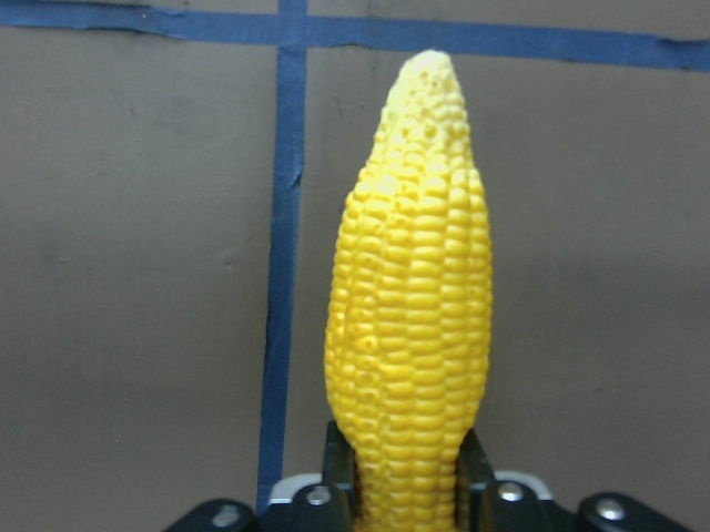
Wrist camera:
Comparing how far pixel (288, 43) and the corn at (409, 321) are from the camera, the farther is pixel (288, 43).
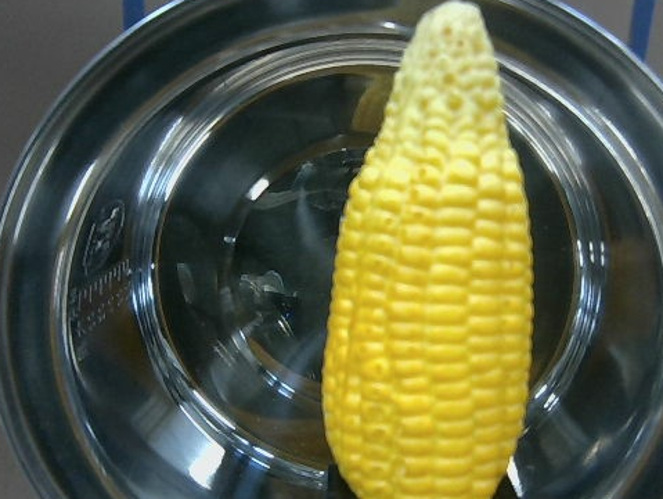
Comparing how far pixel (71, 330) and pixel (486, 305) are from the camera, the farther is pixel (71, 330).
